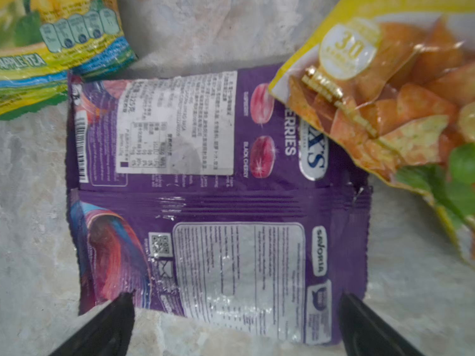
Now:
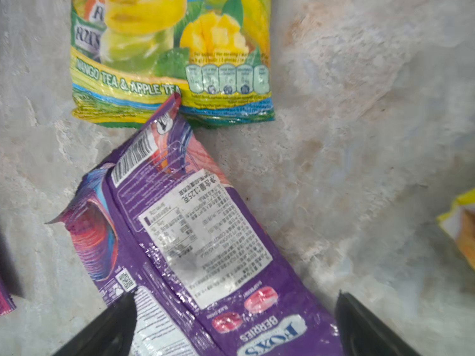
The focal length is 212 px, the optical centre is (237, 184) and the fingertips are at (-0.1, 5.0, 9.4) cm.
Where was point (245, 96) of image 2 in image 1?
[99, 40]
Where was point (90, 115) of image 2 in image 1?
out of view
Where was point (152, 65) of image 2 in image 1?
[11, 36]
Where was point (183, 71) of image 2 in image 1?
[38, 33]
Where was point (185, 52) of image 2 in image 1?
[36, 15]
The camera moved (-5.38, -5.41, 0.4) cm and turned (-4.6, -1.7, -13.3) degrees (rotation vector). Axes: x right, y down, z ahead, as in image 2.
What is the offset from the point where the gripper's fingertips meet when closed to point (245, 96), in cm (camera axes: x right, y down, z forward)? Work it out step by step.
Match in image 1: (99, 40)
Lens distortion: small
With the camera's turn undone = (99, 40) rotated by (4.6, 1.7, 13.3) degrees = (139, -13)
Parallax in y = -13 - 96 = -109 px
Pixels from centre = -13 - 184 = -197 px
Depth = (focal length · move down - pixels from centre · move ahead) / parallax = (212 · (-5.41) - (-197) · 0.4) / (-109) = (-1146.92 - (-78.8)) / (-109) = -1068.12 / (-109) = 9.8 cm
Right of the camera ≈ 0.4 cm
Down from the camera ≈ -3.9 cm
Offset = (right, down, depth) - fingertips = (0.4, -3.9, 9.8) - (-0.1, 5.0, 9.4) = (0.5, -8.9, 0.4) cm
Would the fingertips close on that exact spot? no
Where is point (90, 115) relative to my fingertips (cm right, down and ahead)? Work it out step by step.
Match in image 1: out of view, so can't triangulate
Depth by eye ≈ 13.5 cm
Right of the camera ≈ -9.3 cm
Down from the camera ≈ -4.1 cm
Offset = (right, down, depth) - fingertips = (-9.3, -4.1, 13.5) - (-0.1, 5.0, 9.4) = (-9.2, -9.1, 4.1) cm
Would the fingertips close on that exact spot? no
